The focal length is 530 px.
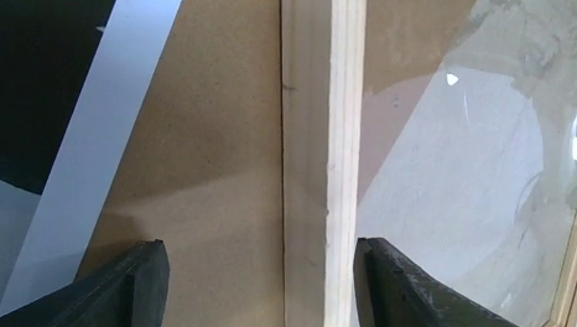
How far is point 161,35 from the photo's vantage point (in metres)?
0.14

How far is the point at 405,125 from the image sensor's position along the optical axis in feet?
0.73

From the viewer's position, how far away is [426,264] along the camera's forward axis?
0.28 metres

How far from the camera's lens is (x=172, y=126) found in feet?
0.48

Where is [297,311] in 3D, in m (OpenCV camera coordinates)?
(0.003, 0.055, 0.199)

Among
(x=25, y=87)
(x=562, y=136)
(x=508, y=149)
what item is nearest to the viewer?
(x=25, y=87)

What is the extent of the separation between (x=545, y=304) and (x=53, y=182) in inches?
17.18

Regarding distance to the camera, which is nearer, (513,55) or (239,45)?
(239,45)

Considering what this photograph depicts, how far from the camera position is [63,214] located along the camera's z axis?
13.2 centimetres

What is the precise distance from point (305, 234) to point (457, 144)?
115mm

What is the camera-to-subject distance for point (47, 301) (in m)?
0.10

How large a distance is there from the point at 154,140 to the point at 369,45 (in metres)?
0.09

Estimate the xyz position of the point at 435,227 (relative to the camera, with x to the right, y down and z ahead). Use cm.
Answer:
(7.5, 3.3, 27.1)

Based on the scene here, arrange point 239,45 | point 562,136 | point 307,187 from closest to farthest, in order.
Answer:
point 239,45 → point 307,187 → point 562,136

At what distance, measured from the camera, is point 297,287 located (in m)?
0.20

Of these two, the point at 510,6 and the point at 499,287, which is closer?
the point at 510,6

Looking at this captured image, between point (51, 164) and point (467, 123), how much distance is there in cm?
19.8

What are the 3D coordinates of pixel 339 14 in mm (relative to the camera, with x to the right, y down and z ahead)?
(14, -41, 146)

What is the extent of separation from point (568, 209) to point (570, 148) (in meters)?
0.07

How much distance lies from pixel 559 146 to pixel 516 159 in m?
0.06

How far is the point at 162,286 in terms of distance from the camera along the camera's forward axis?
0.464ft

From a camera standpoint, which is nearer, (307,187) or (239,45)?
(239,45)

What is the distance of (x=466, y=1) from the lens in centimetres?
22.3
